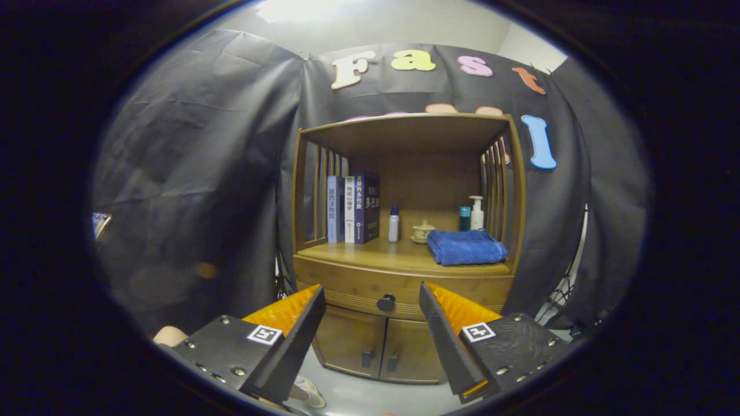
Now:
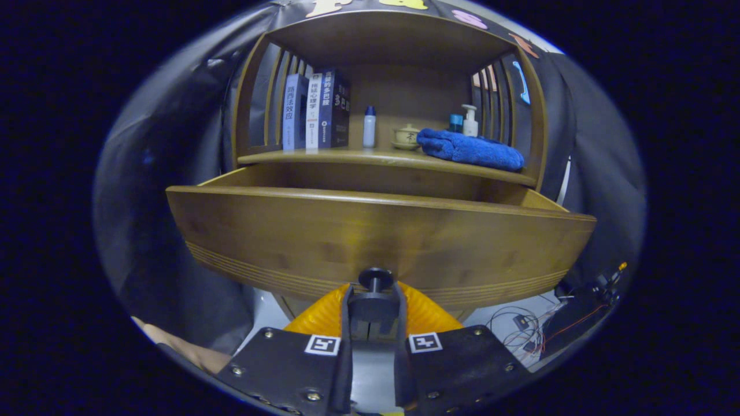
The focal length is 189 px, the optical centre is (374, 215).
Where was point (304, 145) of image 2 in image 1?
[344, 240]
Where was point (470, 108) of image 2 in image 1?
[477, 199]
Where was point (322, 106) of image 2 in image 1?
[356, 209]
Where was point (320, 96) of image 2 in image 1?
[354, 199]
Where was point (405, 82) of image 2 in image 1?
[423, 177]
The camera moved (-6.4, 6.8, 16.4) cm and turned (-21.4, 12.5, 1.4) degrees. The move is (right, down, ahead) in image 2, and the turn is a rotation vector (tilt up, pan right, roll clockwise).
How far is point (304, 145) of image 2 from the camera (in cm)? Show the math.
Same point in image 1: (344, 240)
Lens distortion: too large to triangulate
Depth ~ 44.8 cm
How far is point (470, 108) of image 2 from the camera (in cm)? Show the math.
Same point in image 1: (477, 199)
Lens distortion: too large to triangulate
Depth ~ 40.5 cm
